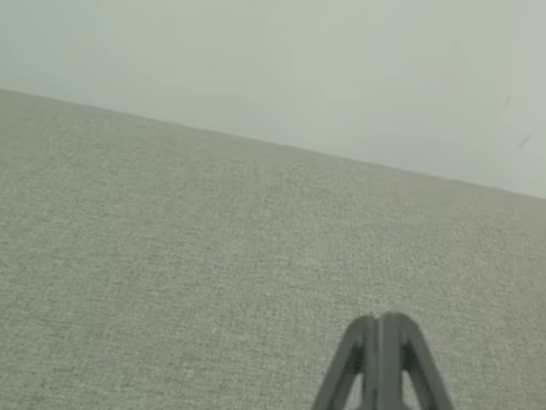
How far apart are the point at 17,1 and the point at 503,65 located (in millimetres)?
452

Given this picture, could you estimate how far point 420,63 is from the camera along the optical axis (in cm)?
61.2

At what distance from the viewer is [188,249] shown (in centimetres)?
31.5

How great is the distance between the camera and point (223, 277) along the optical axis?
0.297 m

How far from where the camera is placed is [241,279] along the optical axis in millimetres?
297

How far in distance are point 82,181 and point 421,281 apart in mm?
195

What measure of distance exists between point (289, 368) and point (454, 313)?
9.8 cm

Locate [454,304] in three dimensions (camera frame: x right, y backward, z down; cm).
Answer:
(9.3, -30.4, 5.0)

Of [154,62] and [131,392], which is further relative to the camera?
[154,62]

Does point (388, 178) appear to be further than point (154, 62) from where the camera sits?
No

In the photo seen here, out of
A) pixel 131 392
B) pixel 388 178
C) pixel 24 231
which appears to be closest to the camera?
pixel 131 392

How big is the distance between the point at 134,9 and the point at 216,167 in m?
0.269

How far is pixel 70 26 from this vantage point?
63.2cm

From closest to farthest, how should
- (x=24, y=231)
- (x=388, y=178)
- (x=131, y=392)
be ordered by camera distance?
(x=131, y=392), (x=24, y=231), (x=388, y=178)

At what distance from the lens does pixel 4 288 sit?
0.901ft

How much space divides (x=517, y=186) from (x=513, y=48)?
5.58 inches

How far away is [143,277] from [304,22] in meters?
0.387

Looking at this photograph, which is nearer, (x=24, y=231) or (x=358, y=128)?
(x=24, y=231)

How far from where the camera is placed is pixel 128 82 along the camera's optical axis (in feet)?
2.126

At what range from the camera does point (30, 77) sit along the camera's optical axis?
0.655 meters

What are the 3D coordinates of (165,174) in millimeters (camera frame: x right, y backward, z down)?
(-62, -390, -16)

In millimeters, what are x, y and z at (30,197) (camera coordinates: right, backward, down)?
(-123, -343, -2)

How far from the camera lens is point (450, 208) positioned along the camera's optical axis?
418mm
